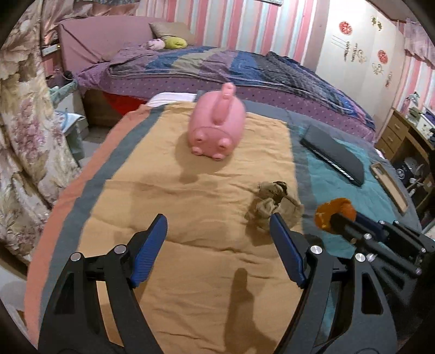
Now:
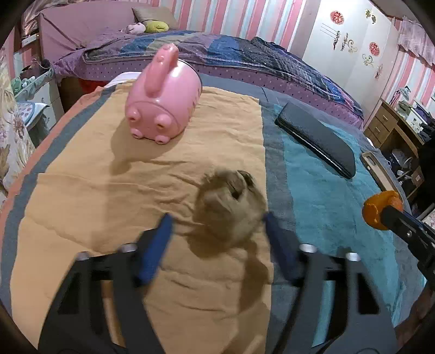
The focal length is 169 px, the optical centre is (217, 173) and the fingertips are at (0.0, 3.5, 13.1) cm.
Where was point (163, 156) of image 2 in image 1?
[222, 169]
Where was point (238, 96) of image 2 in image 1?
[270, 120]
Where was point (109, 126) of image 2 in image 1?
[169, 143]
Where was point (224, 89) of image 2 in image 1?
[257, 113]
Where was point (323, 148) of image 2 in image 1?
[338, 162]
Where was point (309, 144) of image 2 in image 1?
[326, 159]
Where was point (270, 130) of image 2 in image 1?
[297, 149]
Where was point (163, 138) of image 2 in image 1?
[221, 156]
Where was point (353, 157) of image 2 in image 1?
[362, 168]
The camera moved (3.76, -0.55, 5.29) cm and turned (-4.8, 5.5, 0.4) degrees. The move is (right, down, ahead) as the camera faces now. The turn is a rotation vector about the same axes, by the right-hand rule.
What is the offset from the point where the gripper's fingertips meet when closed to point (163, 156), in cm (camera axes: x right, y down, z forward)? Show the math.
In image 1: (222, 169)
Lens distortion: small
With the camera's turn undone = (222, 169) rotated by (4.8, -5.5, -0.4) degrees = (206, 155)
Parallax in x = 206 − 163 = 43 px
Pixels from centre = 206 − 217 = -11 px
Depth = (focal length × move right − pixels from centre × move ahead) ÷ parallax = (169 × 3.76 − (-11) × 5.29) ÷ 43 = (635.44 − (-58.19)) ÷ 43 = 693.63 ÷ 43 = 16.1 cm
Right of the camera ≈ -5.4 cm
Down from the camera ≈ -1.7 cm
Offset = (right, down, depth) − fingertips = (-5.4, -1.7, 16.1) − (0.0, 3.5, 13.1) = (-5.4, -5.2, 3.0) cm
Between the fingers? no
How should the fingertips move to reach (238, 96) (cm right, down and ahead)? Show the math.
In image 1: (270, 120)
Lens distortion: too large to triangulate
Estimated depth ≈ 24.3 cm
Right of the camera ≈ 3.3 cm
Down from the camera ≈ -12.0 cm
Offset = (right, down, depth) − fingertips = (3.3, -12.0, 24.3) − (0.0, 3.5, 13.1) = (3.3, -15.5, 11.2) cm
Between the fingers? no
